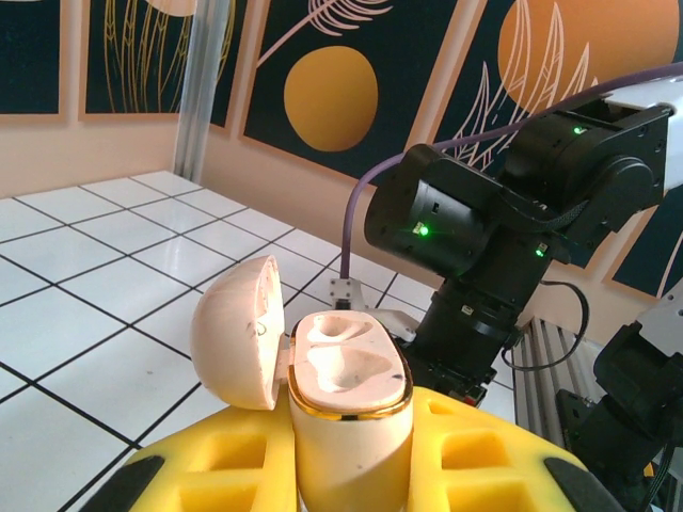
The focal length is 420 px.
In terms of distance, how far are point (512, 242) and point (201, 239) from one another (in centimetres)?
47.6

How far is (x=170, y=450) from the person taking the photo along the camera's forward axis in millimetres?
64

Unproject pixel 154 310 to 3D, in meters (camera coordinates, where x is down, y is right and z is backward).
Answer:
(0.056, -0.198, -0.450)

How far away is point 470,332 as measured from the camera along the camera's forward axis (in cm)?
27.7

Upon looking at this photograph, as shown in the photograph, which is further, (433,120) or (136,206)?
(433,120)

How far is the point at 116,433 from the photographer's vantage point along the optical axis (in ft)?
1.033

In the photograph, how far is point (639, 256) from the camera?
0.655 meters

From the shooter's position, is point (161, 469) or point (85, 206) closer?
point (161, 469)

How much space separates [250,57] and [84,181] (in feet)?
1.183

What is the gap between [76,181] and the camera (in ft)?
2.142

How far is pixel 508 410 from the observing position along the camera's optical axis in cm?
48.0

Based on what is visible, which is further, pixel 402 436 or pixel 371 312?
pixel 371 312

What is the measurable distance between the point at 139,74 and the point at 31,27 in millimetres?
181

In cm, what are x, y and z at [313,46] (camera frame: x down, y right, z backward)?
(-36.7, -4.5, -72.8)

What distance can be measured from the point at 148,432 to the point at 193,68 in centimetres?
68.1

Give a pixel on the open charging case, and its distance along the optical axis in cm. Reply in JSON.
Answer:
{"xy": [347, 368], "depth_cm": 8.0}

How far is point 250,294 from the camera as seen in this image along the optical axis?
0.075 m

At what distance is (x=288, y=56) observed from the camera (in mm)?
746
